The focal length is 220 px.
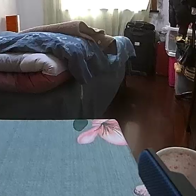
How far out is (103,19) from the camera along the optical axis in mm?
3260

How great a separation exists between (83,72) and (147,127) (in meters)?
1.044

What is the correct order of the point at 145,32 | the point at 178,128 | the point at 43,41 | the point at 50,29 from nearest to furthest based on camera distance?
the point at 43,41
the point at 50,29
the point at 178,128
the point at 145,32

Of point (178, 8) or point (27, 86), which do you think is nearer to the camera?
point (27, 86)

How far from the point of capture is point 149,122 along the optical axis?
1.832 metres

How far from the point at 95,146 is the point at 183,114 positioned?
1659 millimetres

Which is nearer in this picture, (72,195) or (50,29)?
(72,195)

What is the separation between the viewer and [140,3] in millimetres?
3022

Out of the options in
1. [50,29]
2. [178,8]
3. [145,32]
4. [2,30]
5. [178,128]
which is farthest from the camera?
[2,30]

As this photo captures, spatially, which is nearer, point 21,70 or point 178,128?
point 21,70

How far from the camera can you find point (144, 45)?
2916mm

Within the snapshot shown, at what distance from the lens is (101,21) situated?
10.739 feet

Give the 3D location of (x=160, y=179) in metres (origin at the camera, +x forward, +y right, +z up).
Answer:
(0.093, 0.031, -0.037)

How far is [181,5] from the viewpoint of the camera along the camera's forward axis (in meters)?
1.494

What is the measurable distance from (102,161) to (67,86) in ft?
1.597

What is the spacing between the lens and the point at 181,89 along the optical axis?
7.586 feet

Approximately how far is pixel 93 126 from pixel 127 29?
2.595m

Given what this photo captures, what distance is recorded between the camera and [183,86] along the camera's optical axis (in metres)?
2.275

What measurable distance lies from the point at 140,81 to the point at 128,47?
747mm

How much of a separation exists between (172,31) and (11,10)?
2681 mm

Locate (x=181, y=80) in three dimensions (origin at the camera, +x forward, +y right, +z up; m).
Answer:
(2.258, 0.939, 0.187)

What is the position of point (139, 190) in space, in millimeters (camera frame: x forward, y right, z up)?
(411, 92, -188)

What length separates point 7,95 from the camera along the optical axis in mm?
914
